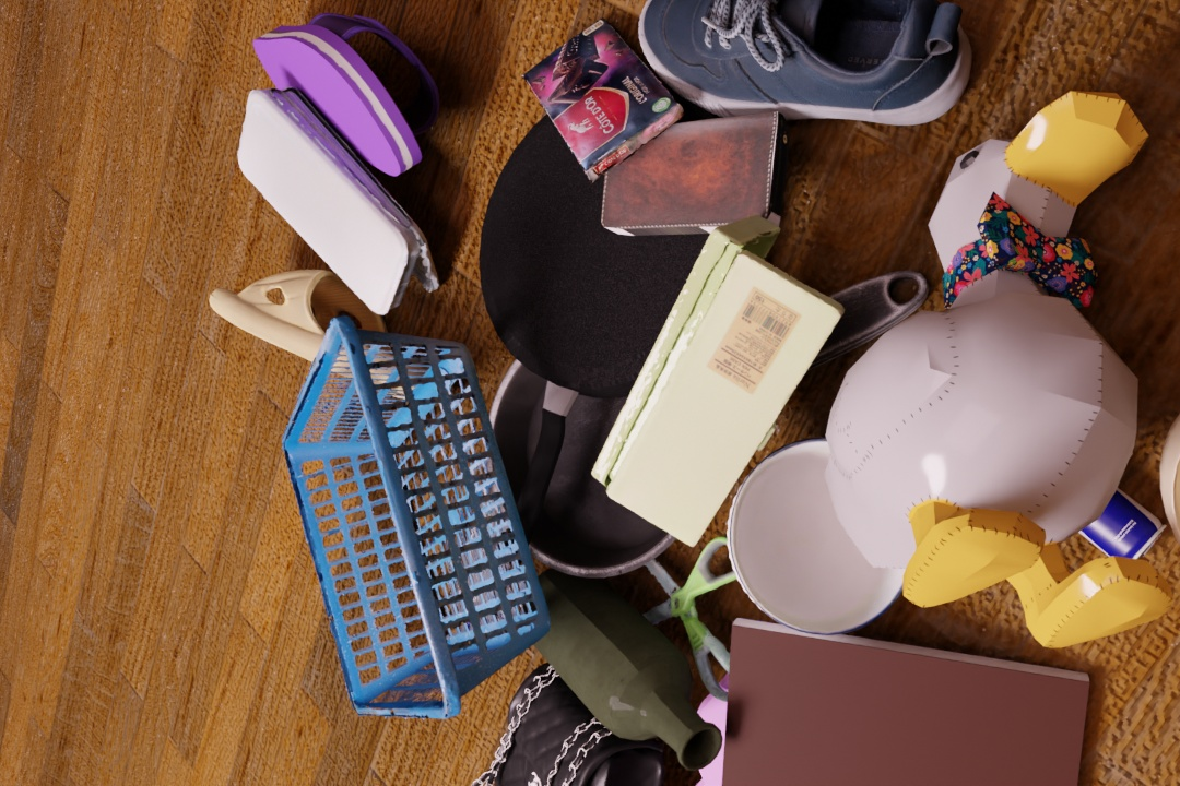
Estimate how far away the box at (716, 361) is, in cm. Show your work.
Opposite edges: (777, 226), (611, 499)
Physical span across the line of sight ~ 19.4 cm
Span in the image = sqrt((777 - 611)**2 + (499 - 226)**2) = 320 px
Focal length ~ 1000 px
Depth = focal length * physical span / span in the image = 1000 * 19.4 / 320 = 60.6 cm
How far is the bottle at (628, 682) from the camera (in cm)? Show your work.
Opposite edges: (540, 575), (717, 752)
Physical span across the line of sight ~ 17.4 cm
Span in the image = sqrt((717 - 540)**2 + (752 - 575)**2) = 250 px
Depth = focal length * physical span / span in the image = 1000 * 17.4 / 250 = 69.6 cm
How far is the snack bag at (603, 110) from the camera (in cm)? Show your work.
Opposite edges: (565, 42), (640, 147)
Physical span across the line of sight ~ 8.7 cm
Span in the image = sqrt((640 - 565)**2 + (147 - 42)**2) = 129 px
Depth = focal length * physical span / span in the image = 1000 * 8.7 / 129 = 67.4 cm
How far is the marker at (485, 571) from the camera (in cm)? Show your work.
Opposite edges: (473, 499), (502, 628)
Physical span across the line of sight ~ 11.2 cm
Span in the image = sqrt((502 - 473)**2 + (628 - 499)**2) = 132 px
Depth = focal length * physical span / span in the image = 1000 * 11.2 / 132 = 84.8 cm
